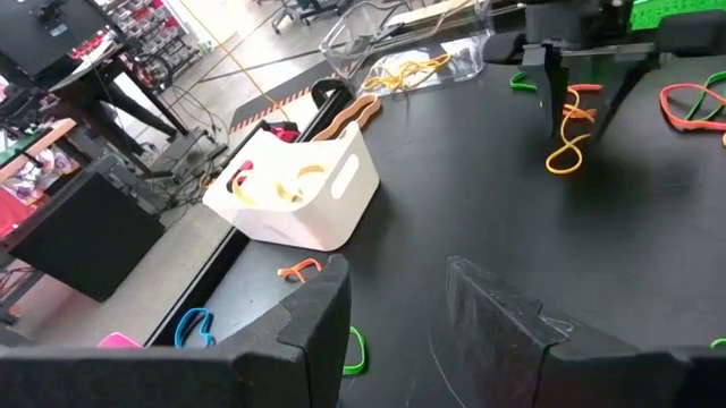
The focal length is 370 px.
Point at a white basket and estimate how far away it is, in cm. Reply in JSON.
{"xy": [311, 224], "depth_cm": 38.1}
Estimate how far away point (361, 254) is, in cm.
39.5
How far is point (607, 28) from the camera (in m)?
0.302
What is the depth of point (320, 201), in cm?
37.0
